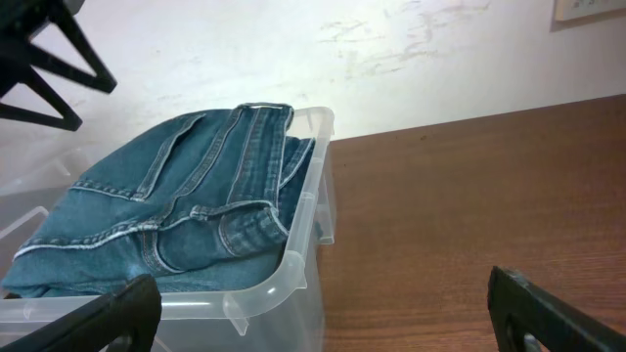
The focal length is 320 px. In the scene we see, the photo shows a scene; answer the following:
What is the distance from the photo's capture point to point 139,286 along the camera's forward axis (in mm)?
81

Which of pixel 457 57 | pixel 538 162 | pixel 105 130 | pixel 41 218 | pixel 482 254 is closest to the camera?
pixel 482 254

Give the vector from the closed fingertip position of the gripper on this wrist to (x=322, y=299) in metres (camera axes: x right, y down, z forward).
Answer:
(0.012, 0.086, 0.212)

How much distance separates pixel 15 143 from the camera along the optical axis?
2.260ft

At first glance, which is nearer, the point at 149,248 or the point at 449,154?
the point at 149,248

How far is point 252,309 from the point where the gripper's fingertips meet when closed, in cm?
6.7

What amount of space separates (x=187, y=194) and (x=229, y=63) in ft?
1.282

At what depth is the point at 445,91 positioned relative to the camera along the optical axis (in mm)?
576

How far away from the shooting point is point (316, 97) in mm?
602

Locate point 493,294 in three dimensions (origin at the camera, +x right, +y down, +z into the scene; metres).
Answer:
(0.050, 0.033, 0.086)

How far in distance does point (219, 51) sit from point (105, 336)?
0.580 m

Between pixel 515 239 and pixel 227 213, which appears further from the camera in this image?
pixel 515 239

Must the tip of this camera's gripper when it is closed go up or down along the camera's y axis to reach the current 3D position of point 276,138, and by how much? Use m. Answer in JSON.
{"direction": "up", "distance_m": 0.072}

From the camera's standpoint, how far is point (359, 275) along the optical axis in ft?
1.070

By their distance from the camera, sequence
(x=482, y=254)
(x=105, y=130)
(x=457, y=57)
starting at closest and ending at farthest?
(x=482, y=254) → (x=457, y=57) → (x=105, y=130)

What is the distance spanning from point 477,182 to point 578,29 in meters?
0.332

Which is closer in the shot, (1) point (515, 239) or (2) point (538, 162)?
(1) point (515, 239)

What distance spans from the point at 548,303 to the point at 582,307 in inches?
10.20

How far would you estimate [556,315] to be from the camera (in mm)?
65

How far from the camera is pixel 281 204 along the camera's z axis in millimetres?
243

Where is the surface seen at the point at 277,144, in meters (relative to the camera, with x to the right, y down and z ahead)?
(-0.032, -0.030, 0.309)

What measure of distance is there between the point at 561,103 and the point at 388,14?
357mm

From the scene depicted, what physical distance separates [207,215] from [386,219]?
23.7 centimetres

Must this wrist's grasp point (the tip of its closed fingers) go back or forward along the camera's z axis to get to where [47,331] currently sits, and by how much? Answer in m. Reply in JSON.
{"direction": "back", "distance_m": 0.034}

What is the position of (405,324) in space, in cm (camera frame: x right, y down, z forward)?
(8.1, 12.7, 26.9)

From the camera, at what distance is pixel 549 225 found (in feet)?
1.083

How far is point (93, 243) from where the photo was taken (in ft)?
0.762
